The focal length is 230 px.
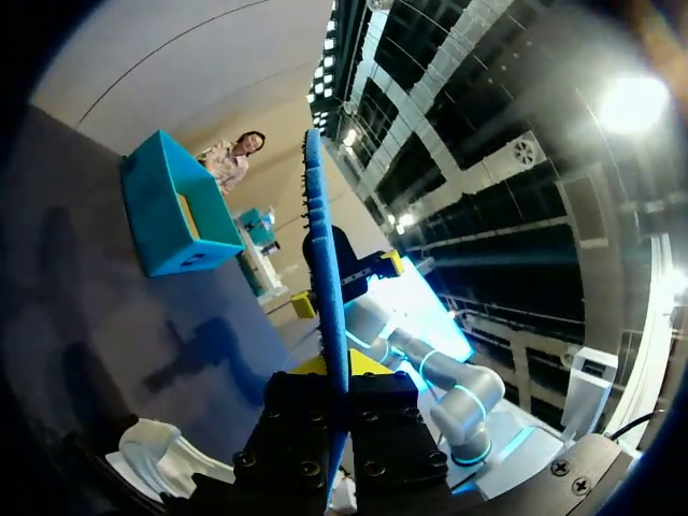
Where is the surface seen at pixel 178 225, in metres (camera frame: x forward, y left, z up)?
(0.333, 0.297, 0.070)

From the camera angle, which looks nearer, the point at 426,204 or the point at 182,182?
the point at 182,182

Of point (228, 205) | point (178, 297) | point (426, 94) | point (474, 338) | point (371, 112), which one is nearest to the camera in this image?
point (178, 297)

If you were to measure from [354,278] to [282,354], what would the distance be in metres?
0.765

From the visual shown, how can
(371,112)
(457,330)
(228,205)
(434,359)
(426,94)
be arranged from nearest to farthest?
(434,359)
(457,330)
(228,205)
(426,94)
(371,112)

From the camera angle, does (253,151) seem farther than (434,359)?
Yes

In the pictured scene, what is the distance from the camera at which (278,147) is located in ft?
8.144

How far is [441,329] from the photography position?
1.657 meters

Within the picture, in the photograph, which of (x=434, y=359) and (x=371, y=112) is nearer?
(x=434, y=359)

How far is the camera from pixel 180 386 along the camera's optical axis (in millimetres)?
274

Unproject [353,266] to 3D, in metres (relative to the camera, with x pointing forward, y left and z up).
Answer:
(0.312, -0.015, -0.003)

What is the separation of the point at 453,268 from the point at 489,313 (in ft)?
5.166

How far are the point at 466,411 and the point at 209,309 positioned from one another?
2.253 feet

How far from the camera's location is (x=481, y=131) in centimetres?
276.8

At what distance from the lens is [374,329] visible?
0.467m

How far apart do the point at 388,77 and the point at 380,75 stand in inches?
10.30

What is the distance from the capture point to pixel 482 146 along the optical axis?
294.1 cm

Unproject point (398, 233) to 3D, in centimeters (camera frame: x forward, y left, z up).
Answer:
(651.7, -165.6, 87.4)

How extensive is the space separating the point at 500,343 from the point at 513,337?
636 millimetres

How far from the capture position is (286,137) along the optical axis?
238.1 cm

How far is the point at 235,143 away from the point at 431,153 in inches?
145.34

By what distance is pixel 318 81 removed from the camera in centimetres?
413.9

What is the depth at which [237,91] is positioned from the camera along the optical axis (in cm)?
123.2
